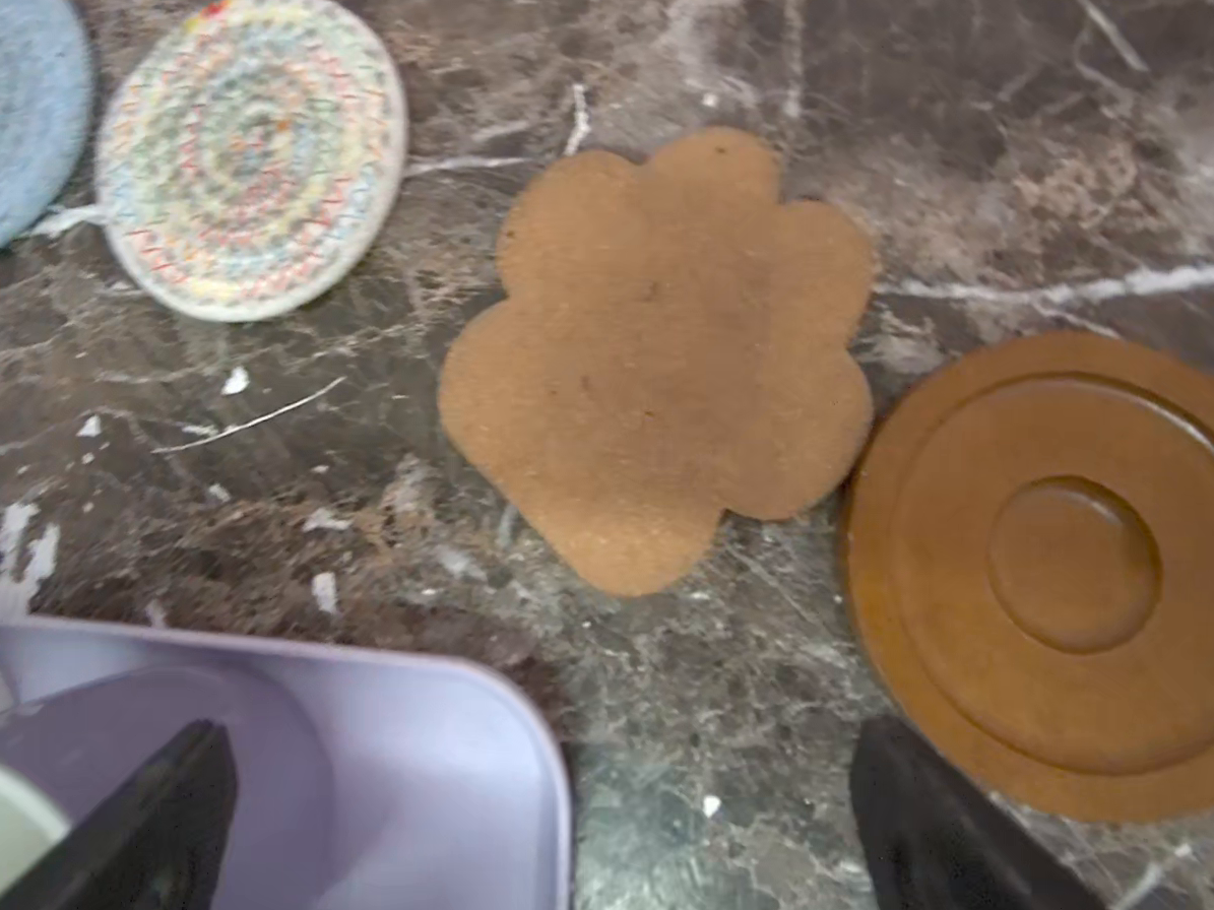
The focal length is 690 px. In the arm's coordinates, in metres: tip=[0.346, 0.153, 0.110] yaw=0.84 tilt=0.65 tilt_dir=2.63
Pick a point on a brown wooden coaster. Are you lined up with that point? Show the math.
Brown wooden coaster: at (1088, 555)
Where the gripper would land, going straight down: (588, 617)
Error right in the picture ~ 0.128 m
Error up in the picture ~ 0.017 m
Picture right, in the arm's axes = (cos(yaw), sin(yaw)) = (cos(0.84), sin(0.84)) = (0.667, 0.745)
Picture up, in the arm's axes = (-sin(yaw), cos(yaw)) = (-0.745, 0.667)
Move = error right * picture right + error up * picture up = 0.128 * (0.667, 0.745) + 0.017 * (-0.745, 0.667) = (0.073, 0.107) m
New position = tip + move = (0.346, 0.153) + (0.073, 0.107) = (0.419, 0.260) m
Distance to move = sqrt(0.073**2 + 0.107**2) = 0.130 m
Lined up (within 0.02 m)? 0.130 >= 0.02, so no
